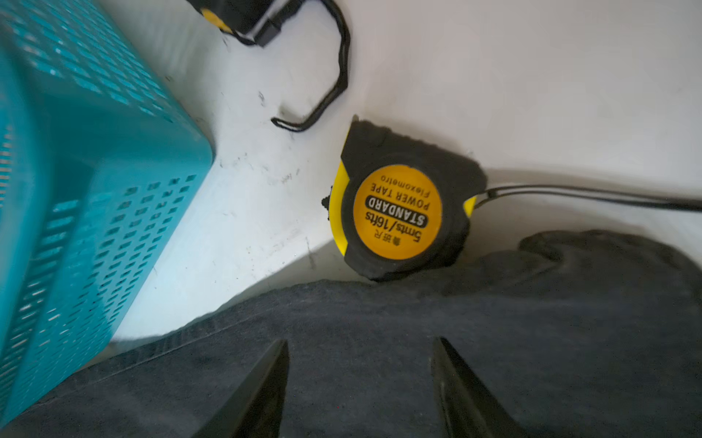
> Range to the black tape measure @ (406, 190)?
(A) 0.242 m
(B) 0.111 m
B
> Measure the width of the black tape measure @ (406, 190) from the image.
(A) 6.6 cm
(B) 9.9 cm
A
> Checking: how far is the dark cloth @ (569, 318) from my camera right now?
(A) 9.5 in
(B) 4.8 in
B
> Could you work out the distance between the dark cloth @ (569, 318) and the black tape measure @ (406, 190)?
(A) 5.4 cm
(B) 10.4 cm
B
